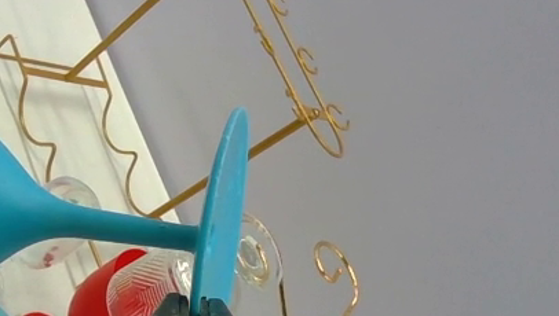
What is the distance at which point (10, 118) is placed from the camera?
736 mm

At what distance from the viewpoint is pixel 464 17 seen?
2.375 feet

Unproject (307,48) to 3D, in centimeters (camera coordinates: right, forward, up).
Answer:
(3.4, 82.3, 14.3)

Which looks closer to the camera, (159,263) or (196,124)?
(159,263)

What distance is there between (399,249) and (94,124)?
1.531 feet

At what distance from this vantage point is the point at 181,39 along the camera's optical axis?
0.926m

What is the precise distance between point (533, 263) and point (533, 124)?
0.502ft

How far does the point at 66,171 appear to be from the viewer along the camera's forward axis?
772 mm

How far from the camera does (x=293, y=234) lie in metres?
0.839

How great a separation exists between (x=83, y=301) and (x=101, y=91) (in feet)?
1.536

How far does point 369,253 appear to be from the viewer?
2.577ft

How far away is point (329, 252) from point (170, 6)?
1.473 ft

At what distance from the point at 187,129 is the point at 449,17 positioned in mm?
403

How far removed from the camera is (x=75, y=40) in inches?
36.84

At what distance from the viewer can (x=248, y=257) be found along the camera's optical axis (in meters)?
0.387

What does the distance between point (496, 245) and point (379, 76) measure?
0.245 metres

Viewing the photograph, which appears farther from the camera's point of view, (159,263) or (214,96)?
(214,96)

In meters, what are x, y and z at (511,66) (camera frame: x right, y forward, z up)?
(0.249, 0.701, 0.097)

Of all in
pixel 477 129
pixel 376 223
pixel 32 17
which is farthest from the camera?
pixel 32 17

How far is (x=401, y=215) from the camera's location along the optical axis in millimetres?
765

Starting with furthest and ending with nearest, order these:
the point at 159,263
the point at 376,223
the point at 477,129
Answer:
the point at 376,223 → the point at 477,129 → the point at 159,263

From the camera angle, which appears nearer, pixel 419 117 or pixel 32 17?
pixel 419 117

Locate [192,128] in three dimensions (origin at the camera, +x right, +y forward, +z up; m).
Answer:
(-0.136, 0.921, 0.045)
